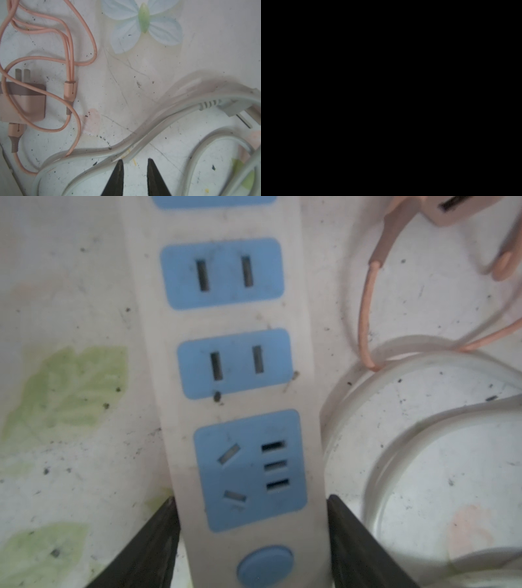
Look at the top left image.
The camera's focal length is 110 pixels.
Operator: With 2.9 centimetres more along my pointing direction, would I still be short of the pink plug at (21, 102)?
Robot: yep
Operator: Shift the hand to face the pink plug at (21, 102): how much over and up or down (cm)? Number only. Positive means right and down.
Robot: (-13.0, -2.8)
